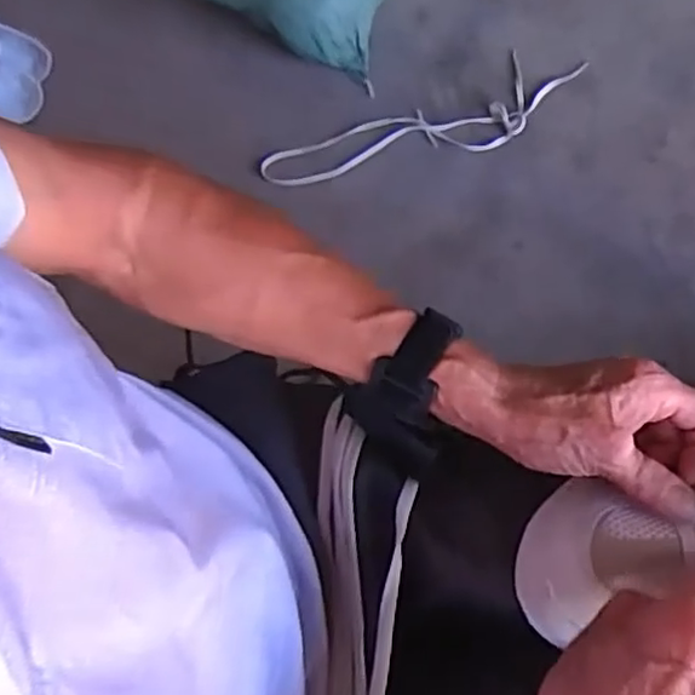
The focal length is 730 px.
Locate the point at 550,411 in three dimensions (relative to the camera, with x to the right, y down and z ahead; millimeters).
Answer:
(104, 31, 367)

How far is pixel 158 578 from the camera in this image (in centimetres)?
29.9

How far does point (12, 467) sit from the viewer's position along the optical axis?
243 millimetres

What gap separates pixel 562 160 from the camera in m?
0.919

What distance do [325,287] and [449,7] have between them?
2.741ft

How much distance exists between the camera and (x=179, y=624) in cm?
30.9

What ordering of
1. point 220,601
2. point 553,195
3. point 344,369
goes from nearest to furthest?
point 220,601
point 344,369
point 553,195

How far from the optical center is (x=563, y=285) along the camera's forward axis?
0.931m

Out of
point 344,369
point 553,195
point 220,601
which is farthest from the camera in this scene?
point 553,195

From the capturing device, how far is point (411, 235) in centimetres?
100.8

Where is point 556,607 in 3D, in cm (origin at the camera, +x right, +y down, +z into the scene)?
(11.3, 13.5, 39.7)

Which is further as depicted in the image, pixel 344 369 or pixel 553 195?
pixel 553 195

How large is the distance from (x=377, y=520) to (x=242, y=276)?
159 mm

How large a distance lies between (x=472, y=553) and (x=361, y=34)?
2.757ft

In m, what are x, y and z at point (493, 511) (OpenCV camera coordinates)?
(0.086, 0.091, 0.426)

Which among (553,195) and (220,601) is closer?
(220,601)

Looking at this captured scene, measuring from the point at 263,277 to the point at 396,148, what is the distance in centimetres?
69.4

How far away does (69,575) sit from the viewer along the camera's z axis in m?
0.259

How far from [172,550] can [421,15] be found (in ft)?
3.157

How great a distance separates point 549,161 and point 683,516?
66.1cm

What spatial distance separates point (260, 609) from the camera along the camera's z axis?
0.368 metres

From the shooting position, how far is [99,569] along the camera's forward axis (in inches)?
10.67
